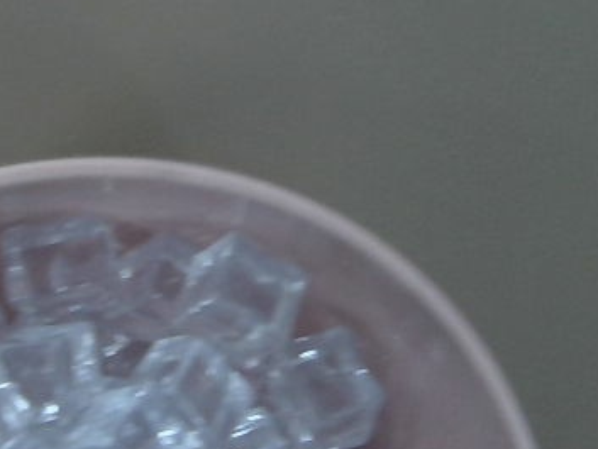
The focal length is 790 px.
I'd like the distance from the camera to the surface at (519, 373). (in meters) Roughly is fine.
It's about 0.30 meters away.
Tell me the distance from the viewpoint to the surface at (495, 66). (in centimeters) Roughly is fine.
That's 28 centimeters.
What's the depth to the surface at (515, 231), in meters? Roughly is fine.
Estimated at 0.29 meters.
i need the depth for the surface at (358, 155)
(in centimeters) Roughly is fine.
Roughly 27 centimeters.
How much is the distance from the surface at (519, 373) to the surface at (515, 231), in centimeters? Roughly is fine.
Estimated: 5 centimeters.
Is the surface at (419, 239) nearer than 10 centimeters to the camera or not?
nope
